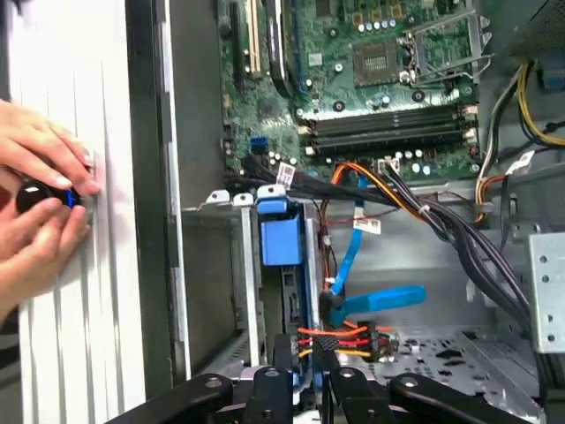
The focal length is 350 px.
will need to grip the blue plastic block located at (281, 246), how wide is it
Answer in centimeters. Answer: Maybe 2cm.
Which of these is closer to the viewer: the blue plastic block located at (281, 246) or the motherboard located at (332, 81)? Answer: The blue plastic block, it seems.
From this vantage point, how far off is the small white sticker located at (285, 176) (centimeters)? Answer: Estimated at 28cm.
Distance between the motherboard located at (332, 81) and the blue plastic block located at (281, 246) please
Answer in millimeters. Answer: roughly 212mm
